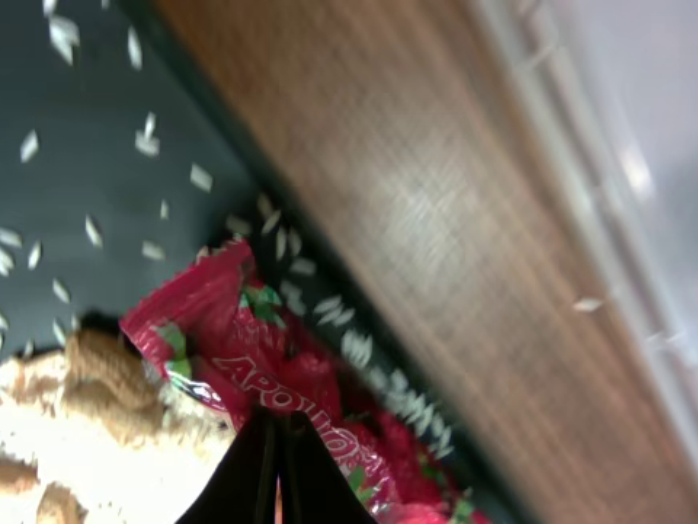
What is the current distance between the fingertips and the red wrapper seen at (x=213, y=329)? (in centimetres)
2.8 centimetres from the fingertips.
